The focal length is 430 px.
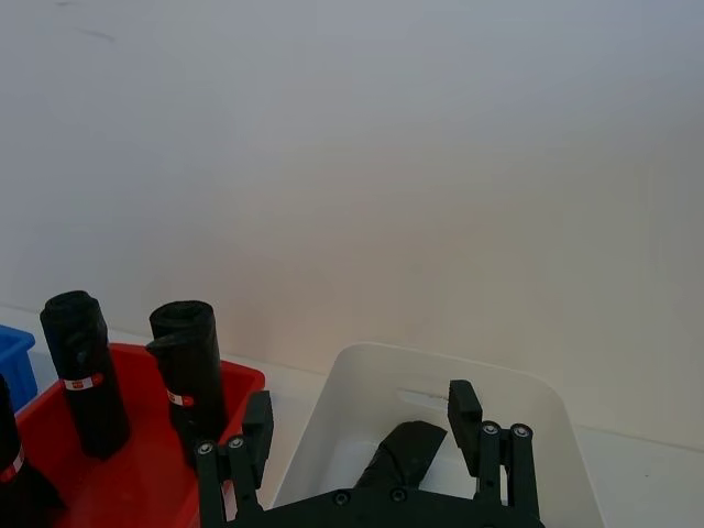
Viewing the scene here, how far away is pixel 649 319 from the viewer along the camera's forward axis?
16.23 inches

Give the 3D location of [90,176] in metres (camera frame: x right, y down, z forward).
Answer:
(-0.287, -0.097, 0.475)

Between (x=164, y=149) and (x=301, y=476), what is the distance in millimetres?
340

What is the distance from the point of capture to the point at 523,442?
13.7cm

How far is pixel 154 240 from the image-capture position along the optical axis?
495 mm

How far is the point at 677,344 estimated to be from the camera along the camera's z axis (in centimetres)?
41.7

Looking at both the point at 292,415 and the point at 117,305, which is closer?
the point at 292,415

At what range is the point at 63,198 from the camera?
1.624 ft

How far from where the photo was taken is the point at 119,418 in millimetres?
397

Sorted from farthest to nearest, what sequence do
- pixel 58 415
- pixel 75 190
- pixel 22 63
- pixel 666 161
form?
pixel 75 190 → pixel 22 63 → pixel 58 415 → pixel 666 161

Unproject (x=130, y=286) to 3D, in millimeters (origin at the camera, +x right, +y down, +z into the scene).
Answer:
(-273, 27, 534)

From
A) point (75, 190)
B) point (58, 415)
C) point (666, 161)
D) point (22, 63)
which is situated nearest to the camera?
point (666, 161)

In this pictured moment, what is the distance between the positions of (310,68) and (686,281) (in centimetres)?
38.8

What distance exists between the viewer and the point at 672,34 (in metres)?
0.32

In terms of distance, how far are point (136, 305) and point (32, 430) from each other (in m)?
0.21

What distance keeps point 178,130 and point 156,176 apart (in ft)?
0.20

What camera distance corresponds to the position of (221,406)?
0.37 m

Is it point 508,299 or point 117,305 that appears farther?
point 117,305

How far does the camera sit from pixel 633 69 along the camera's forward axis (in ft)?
1.08

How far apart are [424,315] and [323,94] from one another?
9.60 inches

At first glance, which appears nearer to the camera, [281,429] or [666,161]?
[666,161]

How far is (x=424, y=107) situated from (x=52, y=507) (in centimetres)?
43.8

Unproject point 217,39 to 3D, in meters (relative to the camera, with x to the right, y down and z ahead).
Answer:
(-0.119, -0.202, 0.385)
